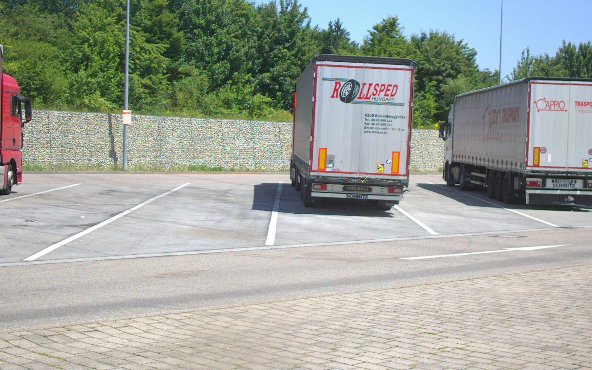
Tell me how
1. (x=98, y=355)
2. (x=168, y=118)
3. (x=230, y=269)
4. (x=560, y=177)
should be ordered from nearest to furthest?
(x=98, y=355), (x=230, y=269), (x=560, y=177), (x=168, y=118)

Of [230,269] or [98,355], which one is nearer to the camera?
[98,355]

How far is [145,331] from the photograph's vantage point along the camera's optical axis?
8.37m

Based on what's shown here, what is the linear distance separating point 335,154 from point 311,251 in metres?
8.97

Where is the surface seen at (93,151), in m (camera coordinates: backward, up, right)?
(-47.26, 1.31, -8.95)

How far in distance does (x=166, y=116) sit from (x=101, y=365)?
4387cm

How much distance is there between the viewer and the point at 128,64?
52.0 meters

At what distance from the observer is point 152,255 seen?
16839mm

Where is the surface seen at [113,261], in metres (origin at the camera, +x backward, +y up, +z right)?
(-15.72, -1.19, -2.68)

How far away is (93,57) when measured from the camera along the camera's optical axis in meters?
51.7

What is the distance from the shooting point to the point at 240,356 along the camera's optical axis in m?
7.51

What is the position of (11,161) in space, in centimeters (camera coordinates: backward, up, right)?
(-2905, 54, -777)

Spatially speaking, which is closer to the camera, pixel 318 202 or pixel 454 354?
pixel 454 354

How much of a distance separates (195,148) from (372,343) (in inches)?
1719

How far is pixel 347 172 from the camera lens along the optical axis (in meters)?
26.6

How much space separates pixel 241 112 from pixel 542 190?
27.0m

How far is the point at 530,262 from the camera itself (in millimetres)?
15819

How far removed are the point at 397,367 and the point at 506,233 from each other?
54.2 ft

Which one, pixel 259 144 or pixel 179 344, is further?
pixel 259 144

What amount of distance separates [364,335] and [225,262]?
748 cm

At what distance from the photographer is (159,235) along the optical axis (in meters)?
19.8

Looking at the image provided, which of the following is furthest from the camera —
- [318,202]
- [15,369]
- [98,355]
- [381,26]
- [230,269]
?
[381,26]

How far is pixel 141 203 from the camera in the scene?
27.7 m
